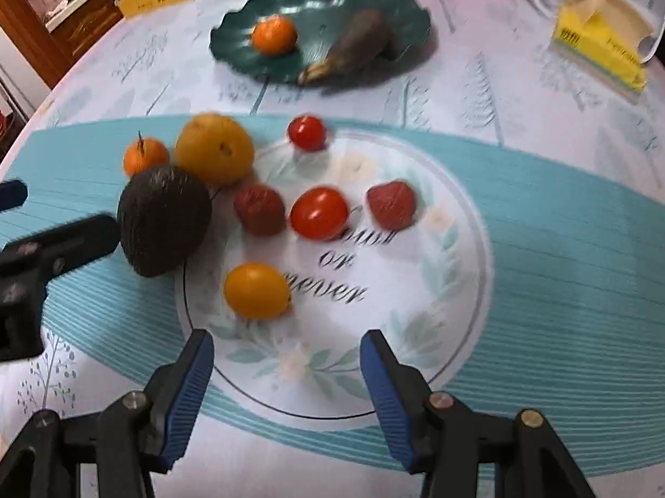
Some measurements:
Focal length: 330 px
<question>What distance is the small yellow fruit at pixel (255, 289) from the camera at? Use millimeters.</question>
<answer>Estimated at 170 mm.</answer>
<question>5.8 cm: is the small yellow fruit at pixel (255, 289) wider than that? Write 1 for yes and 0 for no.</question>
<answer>0</answer>
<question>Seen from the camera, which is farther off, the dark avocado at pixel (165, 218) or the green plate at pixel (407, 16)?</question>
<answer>The green plate, I'd say.</answer>
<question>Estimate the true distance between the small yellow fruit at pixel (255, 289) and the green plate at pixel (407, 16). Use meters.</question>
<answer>The distance is about 0.336 m.</answer>
